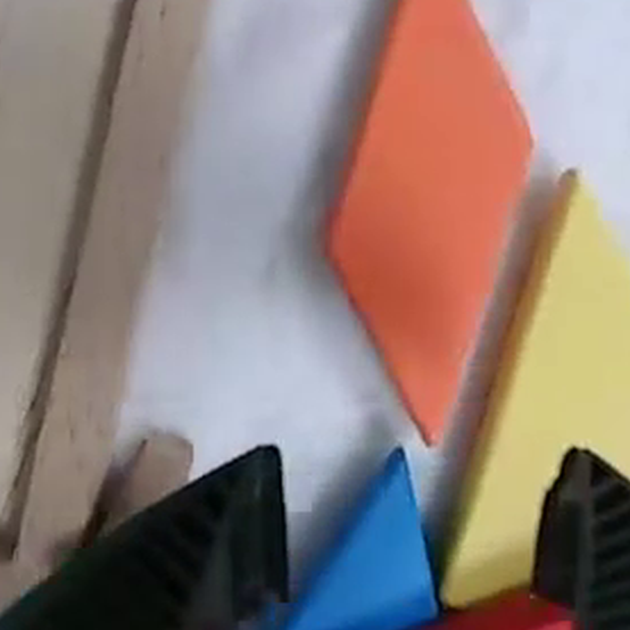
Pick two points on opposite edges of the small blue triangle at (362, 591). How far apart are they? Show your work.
True span ~ 1.9 cm
Edge pixels: (318, 559), (414, 628)
Span in the image = sqrt((414 - 318)**2 + (628 - 559)**2) = 118 px
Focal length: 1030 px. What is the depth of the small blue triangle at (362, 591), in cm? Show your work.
Depth = focal length * true span / span in the image = 1030 * 1.9 / 118 = 16.6 cm
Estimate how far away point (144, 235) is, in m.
0.16
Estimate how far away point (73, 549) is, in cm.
16.8
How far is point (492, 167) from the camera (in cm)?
16.0
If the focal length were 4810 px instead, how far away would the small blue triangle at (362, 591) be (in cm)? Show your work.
Depth = focal length * true span / span in the image = 4810 * 1.9 / 118 = 77.4 cm
